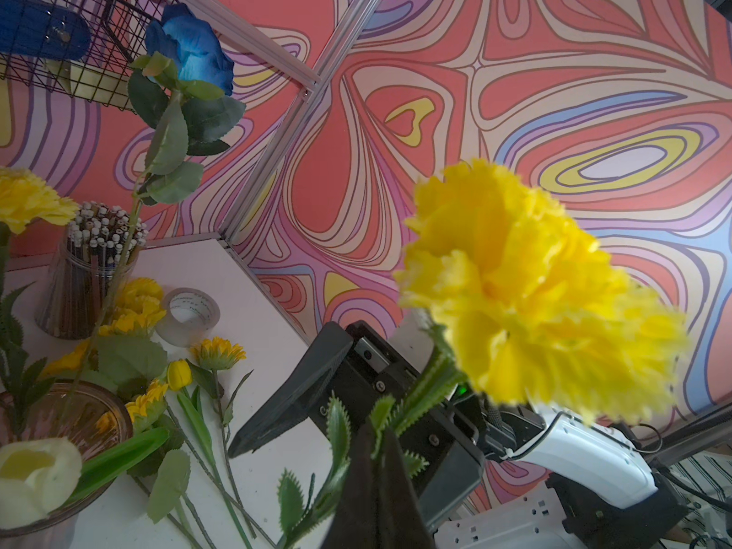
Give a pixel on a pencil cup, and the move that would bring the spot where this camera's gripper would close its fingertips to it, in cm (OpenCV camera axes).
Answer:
[88,266], offset (-36.2, -5.9, 31.1)

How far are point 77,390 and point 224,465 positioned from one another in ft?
0.98

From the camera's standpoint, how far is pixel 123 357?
43.4cm

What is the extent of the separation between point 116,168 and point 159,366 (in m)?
0.33

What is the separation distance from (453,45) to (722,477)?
92.3 cm

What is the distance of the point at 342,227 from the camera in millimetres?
764

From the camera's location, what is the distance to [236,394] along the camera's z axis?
1.834 ft

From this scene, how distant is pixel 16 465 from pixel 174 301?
1.622 feet

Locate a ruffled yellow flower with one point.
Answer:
[530, 304]

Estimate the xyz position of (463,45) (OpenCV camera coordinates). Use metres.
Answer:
(0.191, -0.422, 0.592)

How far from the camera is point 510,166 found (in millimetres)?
601

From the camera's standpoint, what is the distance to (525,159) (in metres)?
0.59

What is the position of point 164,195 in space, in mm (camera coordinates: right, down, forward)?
(-158, -58, 244)

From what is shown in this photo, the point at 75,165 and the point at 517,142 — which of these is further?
the point at 517,142

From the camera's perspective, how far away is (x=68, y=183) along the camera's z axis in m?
0.49

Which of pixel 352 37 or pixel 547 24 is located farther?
pixel 352 37

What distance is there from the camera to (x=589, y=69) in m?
0.53

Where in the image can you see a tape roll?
(191, 313)

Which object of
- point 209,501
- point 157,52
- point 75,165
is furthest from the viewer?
point 75,165

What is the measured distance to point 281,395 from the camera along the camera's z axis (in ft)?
0.51
